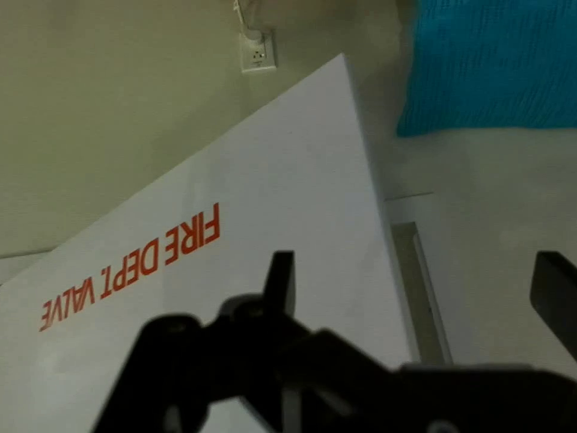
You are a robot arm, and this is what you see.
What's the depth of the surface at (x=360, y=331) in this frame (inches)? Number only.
10.8
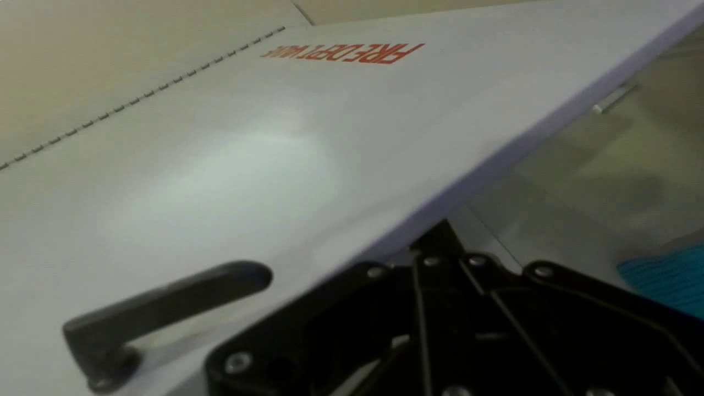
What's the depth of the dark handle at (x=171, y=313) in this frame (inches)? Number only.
5.0
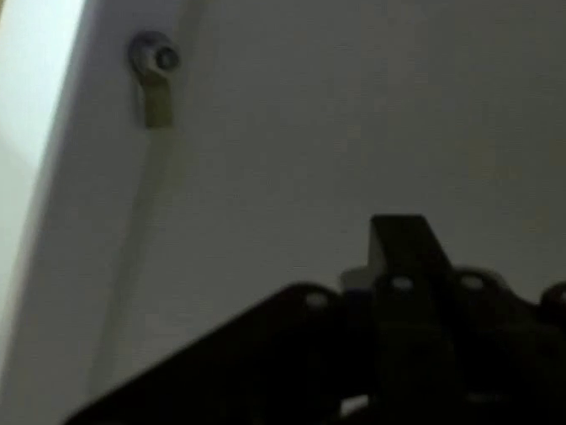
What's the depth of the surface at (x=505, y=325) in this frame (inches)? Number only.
4.2
